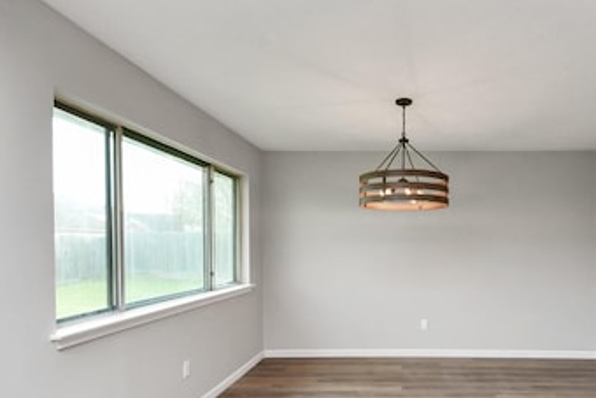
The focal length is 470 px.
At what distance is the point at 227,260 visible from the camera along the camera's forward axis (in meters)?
5.26

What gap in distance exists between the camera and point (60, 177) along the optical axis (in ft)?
9.24

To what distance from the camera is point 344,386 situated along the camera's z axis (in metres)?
4.39

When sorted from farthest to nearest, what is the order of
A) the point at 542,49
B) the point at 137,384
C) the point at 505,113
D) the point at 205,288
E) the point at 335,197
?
1. the point at 335,197
2. the point at 205,288
3. the point at 505,113
4. the point at 137,384
5. the point at 542,49

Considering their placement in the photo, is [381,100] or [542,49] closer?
[542,49]

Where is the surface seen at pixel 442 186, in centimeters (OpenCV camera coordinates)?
(108, -9, 330)

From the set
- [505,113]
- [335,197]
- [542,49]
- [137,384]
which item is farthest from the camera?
[335,197]

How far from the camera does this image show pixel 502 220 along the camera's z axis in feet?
17.5

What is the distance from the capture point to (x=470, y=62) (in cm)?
282

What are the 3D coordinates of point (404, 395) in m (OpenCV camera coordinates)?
(0.98, 1.80, 4.02)

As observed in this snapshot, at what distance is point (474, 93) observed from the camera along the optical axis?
133 inches

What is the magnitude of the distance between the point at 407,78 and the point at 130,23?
1624 mm

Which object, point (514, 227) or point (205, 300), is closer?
point (205, 300)

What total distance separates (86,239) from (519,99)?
3.11 metres

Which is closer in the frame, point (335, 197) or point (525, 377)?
point (525, 377)

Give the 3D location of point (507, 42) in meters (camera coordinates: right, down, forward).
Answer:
(1.19, -0.88, 2.53)

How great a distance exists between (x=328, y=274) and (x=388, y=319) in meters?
0.92

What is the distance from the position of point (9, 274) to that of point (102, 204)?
2.89 ft

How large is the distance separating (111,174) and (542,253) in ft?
15.0

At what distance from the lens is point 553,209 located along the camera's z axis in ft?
17.0

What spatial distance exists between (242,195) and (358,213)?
1357 millimetres

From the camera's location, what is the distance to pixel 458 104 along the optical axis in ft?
12.0

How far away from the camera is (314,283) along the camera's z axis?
5.74 metres
